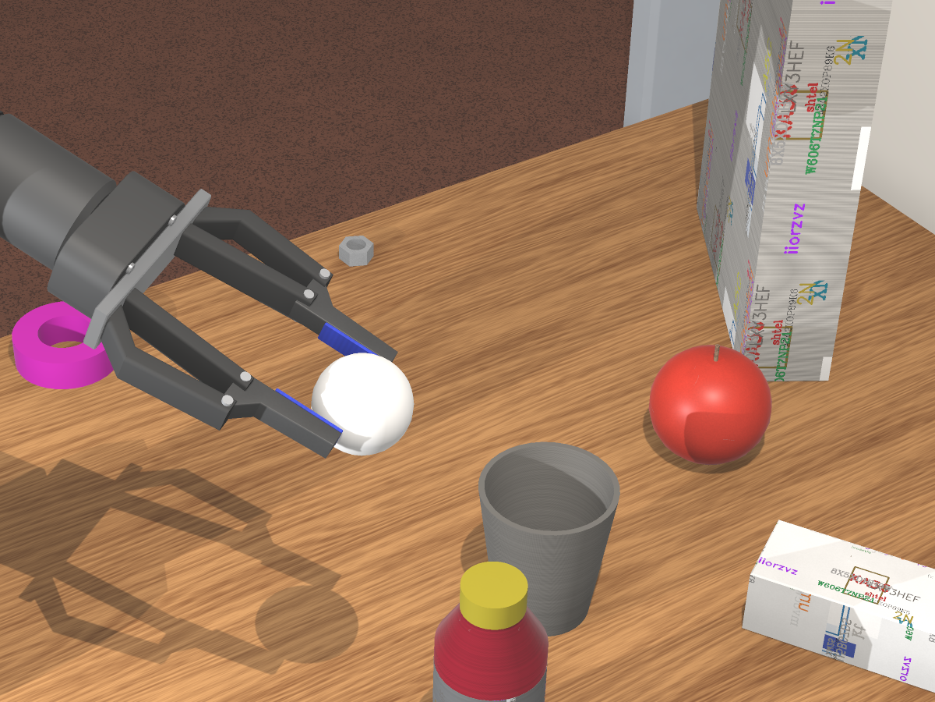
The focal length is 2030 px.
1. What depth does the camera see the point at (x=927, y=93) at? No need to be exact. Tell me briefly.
Looking through the camera, the point at (x=927, y=93) is about 130 cm away.
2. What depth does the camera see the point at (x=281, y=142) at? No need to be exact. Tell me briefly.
Looking through the camera, the point at (x=281, y=142) is about 294 cm away.
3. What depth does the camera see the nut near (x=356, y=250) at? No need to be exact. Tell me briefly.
Looking through the camera, the nut near (x=356, y=250) is about 129 cm away.
